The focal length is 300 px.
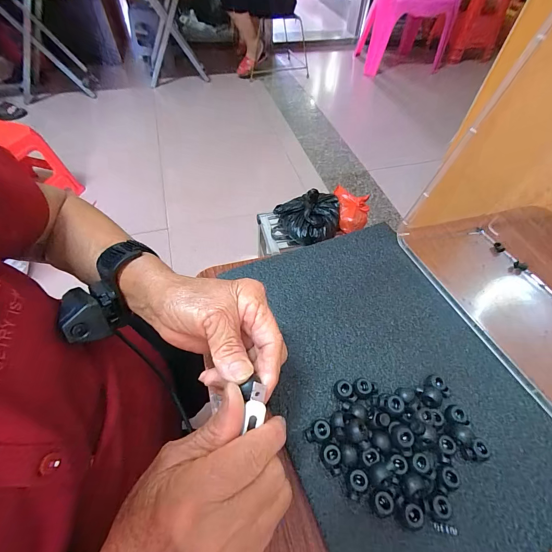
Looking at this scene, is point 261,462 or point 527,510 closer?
point 261,462

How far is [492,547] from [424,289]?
0.23m

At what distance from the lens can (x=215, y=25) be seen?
6.637 ft

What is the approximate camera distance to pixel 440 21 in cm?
197.6

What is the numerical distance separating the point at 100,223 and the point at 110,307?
0.10m

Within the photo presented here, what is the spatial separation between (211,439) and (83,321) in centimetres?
13.6

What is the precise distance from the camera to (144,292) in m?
0.23

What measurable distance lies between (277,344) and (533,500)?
0.805 feet

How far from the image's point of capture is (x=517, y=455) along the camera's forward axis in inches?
9.92

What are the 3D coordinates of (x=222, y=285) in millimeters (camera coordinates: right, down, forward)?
(-39, 7, 219)

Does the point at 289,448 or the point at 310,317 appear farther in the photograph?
the point at 310,317

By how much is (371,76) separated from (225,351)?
2.65 m

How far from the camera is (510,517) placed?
0.23m

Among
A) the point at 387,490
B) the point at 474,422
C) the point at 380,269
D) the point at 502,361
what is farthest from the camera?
the point at 380,269

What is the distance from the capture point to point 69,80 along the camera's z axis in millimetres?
1587

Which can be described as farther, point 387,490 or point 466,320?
point 466,320

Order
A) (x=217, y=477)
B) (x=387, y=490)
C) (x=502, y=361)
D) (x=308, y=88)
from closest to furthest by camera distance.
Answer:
1. (x=217, y=477)
2. (x=387, y=490)
3. (x=502, y=361)
4. (x=308, y=88)

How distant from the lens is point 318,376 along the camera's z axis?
28.7 cm

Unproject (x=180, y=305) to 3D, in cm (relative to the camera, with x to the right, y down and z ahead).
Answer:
(-6.8, 2.1, 21.2)

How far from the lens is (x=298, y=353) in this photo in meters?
0.30

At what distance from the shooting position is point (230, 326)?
209mm

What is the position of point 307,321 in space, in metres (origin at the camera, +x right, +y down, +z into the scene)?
(0.034, 0.049, 0.322)

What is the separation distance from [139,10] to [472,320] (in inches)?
100.66
